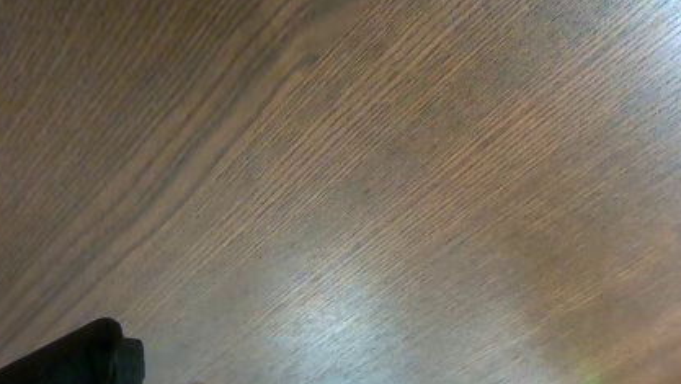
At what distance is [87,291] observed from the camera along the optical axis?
272 mm

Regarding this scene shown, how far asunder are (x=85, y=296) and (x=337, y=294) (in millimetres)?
123

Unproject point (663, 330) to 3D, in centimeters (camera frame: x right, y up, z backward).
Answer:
(17.4, -7.5, -27.3)

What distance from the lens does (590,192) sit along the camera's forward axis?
222mm

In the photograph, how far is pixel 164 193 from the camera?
0.768 ft

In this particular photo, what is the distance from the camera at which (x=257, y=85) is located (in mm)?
201

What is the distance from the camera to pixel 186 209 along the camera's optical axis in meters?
0.24

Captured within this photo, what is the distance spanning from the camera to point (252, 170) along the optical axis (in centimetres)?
22.4

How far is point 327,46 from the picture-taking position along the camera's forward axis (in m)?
0.19

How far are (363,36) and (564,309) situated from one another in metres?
0.18

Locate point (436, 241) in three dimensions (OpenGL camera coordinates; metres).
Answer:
(0.045, -0.022, -0.243)

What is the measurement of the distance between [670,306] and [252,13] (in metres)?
0.25

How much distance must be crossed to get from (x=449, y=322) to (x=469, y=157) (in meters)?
0.10

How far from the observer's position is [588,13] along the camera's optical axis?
17.7 cm

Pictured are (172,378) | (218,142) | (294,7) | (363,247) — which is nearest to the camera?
(294,7)

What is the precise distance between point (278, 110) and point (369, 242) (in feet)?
0.25

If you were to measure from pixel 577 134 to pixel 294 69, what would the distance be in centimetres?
11.5

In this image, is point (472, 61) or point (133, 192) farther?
point (133, 192)

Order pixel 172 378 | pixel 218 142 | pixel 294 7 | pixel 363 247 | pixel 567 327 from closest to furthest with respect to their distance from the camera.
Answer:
1. pixel 294 7
2. pixel 218 142
3. pixel 363 247
4. pixel 567 327
5. pixel 172 378

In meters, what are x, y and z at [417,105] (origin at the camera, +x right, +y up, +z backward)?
(0.030, 0.034, -0.202)

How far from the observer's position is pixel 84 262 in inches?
10.28

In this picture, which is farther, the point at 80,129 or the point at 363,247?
the point at 363,247
